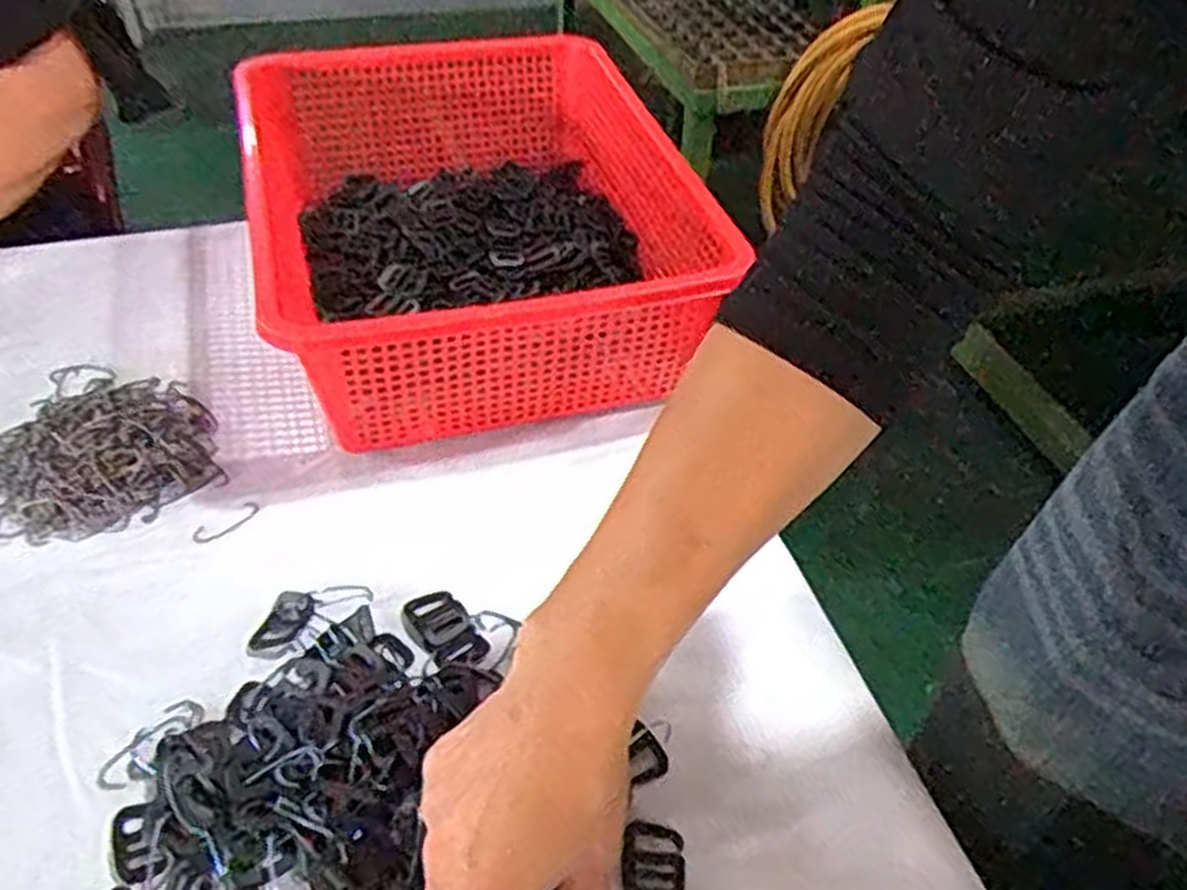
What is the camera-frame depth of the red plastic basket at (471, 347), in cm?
65.8
